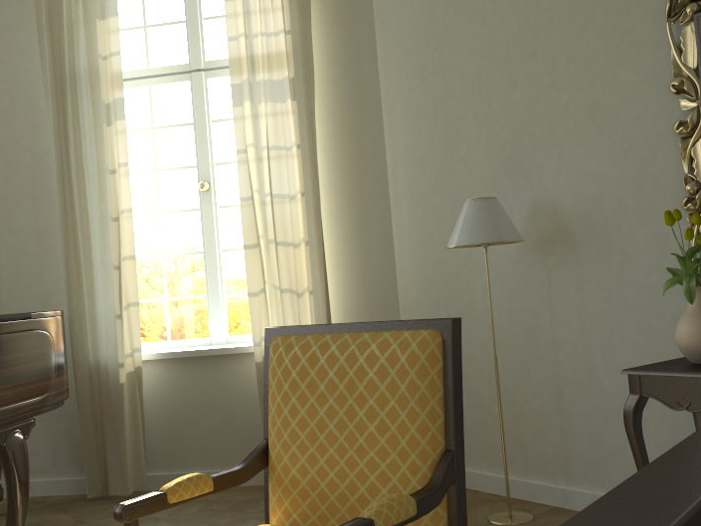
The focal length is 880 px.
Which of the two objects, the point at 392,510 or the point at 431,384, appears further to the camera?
the point at 431,384

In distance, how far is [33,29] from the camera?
5769 mm

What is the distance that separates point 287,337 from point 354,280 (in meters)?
2.86

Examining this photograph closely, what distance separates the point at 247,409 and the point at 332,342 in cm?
321

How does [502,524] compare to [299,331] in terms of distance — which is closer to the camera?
[299,331]

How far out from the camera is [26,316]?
13.0 ft

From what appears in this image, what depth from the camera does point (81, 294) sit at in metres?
5.52

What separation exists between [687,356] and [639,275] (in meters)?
0.63

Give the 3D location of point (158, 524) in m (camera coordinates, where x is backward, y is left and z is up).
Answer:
(-4.75, 1.02, -1.39)

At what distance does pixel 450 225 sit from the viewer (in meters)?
4.95

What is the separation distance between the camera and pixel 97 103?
550 centimetres

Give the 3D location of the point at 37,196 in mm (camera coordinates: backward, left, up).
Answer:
(-5758, 2044, 436)

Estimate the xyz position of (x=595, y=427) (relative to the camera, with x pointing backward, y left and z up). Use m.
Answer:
(-4.21, -1.16, -0.78)

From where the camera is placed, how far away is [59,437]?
5.72m

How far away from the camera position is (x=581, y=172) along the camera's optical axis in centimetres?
419

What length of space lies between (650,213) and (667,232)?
12cm

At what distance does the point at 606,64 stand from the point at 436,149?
4.03ft

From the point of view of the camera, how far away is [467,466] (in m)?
4.95

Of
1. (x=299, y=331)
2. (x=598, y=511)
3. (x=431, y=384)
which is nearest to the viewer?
(x=598, y=511)

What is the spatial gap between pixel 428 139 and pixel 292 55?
993mm

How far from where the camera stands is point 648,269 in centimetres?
392

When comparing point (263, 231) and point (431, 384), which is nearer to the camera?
point (431, 384)

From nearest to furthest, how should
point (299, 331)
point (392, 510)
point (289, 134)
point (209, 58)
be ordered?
point (392, 510) → point (299, 331) → point (289, 134) → point (209, 58)
